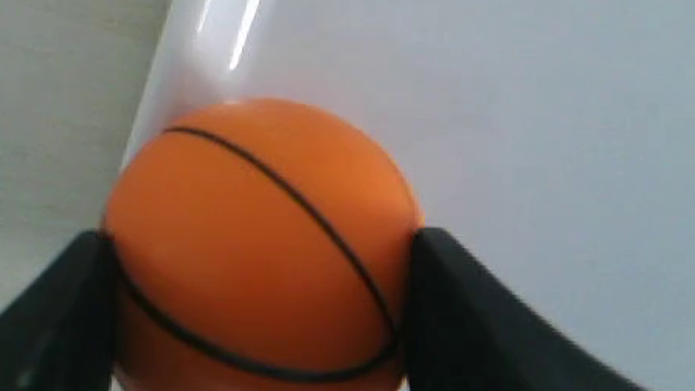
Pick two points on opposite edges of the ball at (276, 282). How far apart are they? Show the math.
True span ≈ 4.2 cm
Edges: (119, 262), (404, 299)
Apparent span = √((404 - 119)² + (299 - 262)²) = 287 px
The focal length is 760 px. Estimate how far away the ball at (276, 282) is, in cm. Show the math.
Depth = focal length · true span / apparent span = 760 · 4.2 / 287 = 11.1 cm
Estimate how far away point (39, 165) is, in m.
0.16
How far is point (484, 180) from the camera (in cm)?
16.0
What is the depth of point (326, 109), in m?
0.16
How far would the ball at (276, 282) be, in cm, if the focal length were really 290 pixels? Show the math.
Depth = focal length · true span / apparent span = 290 · 4.2 / 287 = 4.2 cm
